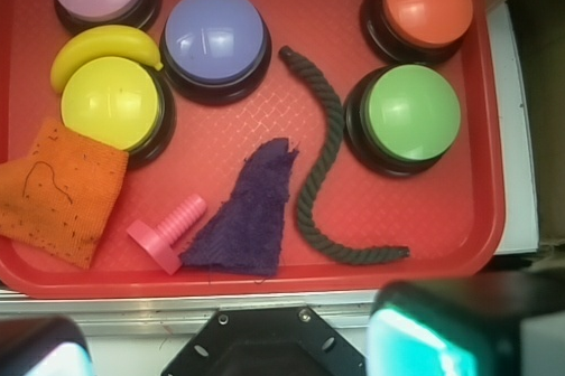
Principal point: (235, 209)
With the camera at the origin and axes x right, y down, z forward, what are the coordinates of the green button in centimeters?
[12.9, -7.5, 26.3]
